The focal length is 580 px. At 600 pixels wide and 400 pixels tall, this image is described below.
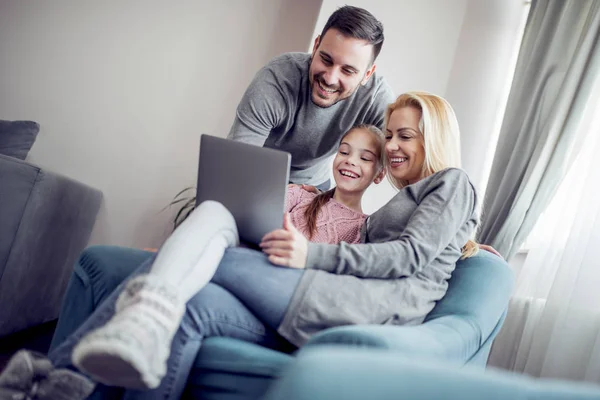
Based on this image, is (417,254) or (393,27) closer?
(417,254)

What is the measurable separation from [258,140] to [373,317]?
0.89 meters

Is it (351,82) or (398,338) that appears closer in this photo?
(398,338)

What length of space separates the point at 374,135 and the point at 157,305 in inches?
41.3

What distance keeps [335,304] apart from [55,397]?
528 millimetres

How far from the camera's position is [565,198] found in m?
2.25

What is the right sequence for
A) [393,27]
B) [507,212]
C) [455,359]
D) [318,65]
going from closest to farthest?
[455,359] → [318,65] → [507,212] → [393,27]

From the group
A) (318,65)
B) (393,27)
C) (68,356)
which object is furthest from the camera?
(393,27)

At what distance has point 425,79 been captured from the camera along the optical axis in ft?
9.59

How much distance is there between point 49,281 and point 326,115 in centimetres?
140

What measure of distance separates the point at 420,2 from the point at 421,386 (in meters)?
2.65

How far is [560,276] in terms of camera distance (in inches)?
81.1

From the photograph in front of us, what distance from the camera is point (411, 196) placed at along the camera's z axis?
1486mm

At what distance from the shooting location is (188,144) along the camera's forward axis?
10.1ft

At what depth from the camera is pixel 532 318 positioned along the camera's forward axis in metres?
2.13

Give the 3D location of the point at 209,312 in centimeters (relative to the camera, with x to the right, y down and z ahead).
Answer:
(-17, 22, 111)

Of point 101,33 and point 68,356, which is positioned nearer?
point 68,356

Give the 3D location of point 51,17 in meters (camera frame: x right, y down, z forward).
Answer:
(-1.33, -0.97, 3.09)

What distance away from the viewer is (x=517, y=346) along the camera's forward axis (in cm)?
218

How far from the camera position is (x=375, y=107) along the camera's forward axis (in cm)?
204

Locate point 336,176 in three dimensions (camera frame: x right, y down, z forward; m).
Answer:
(0.11, -0.07, 1.80)

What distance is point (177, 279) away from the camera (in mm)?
1006

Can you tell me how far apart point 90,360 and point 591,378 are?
5.25ft
